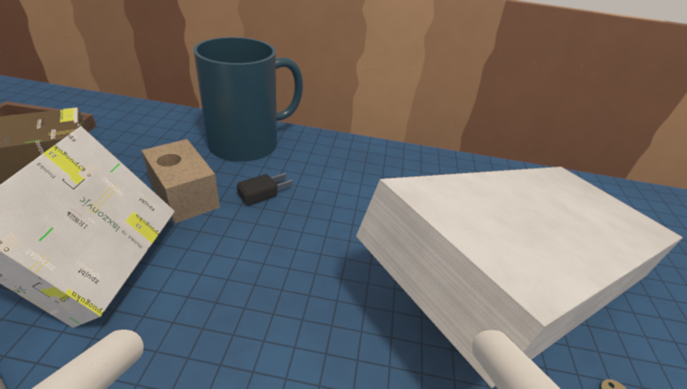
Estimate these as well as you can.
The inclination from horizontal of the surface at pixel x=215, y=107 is 90 degrees.
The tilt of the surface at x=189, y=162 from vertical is 90 degrees.
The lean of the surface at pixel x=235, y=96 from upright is 0 degrees.
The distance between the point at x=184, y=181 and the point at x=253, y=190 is 60 mm.
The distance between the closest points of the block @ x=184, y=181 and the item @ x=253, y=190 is 21 mm.
